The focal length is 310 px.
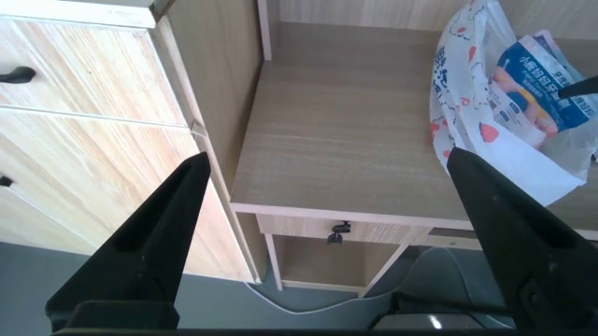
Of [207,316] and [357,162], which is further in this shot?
[207,316]

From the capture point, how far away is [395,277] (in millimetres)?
1076

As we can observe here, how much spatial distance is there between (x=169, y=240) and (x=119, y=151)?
1.340 ft

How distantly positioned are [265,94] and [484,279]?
100.9 centimetres

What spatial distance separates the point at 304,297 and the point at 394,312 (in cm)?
30.1

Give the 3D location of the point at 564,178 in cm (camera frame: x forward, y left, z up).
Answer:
(37.8, -33.1, -0.3)

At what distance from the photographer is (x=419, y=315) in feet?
3.31

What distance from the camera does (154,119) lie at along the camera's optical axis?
36.8 cm

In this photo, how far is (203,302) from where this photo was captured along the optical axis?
1.04 m

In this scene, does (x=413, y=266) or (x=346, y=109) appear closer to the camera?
(x=346, y=109)

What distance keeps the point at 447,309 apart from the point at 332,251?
0.43 m

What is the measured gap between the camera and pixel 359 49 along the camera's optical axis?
647 millimetres

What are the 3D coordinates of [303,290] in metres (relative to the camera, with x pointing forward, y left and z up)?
(1.055, -0.022, -0.391)

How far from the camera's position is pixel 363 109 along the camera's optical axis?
0.55m

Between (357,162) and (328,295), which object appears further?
(328,295)

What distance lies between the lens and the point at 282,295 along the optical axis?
1048 millimetres

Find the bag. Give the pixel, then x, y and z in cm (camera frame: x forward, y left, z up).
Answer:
[467, 93], at (44.6, -24.8, 11.9)

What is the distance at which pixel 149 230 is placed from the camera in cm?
9.0
